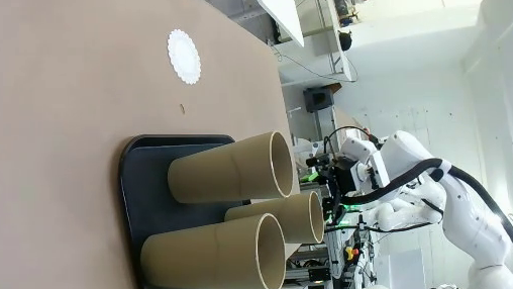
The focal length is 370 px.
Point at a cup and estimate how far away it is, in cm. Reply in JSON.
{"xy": [235, 255], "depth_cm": 36.2}
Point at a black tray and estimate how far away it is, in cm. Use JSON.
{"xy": [152, 212], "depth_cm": 45.8}
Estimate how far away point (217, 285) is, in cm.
38.3
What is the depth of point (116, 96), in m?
0.414
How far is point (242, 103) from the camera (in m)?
0.799
